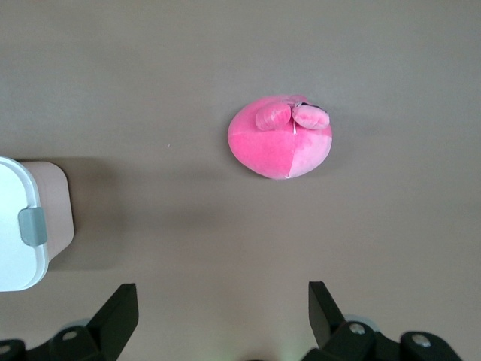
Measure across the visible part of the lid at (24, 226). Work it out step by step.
True size ≈ 21.5 cm
Edges: (24, 167), (24, 289)
Size in pixels = 289 - 167 = 122 px
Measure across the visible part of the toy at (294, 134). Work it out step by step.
True size ≈ 17.6 cm
Edges: (229, 145), (331, 128)
Size in pixels = √((331 - 229)² + (145 - 128)²) = 103 px
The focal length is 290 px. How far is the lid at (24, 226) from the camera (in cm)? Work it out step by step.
Distance = focal length × true size / size in pixels = 290 × 21.5 / 122 = 51.1 cm
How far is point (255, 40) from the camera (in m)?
0.566
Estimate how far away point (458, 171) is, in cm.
60.6
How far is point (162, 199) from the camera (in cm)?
62.8
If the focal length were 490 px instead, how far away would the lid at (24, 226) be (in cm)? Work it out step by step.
Distance = focal length × true size / size in pixels = 490 × 21.5 / 122 = 86.4 cm
